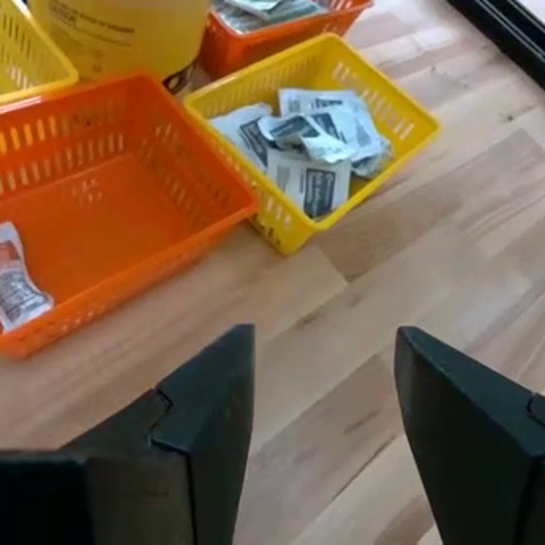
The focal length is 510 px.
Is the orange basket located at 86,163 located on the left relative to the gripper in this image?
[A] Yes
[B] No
[A]
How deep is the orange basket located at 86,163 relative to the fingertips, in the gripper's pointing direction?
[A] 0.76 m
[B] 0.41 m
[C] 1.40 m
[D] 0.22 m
[D]
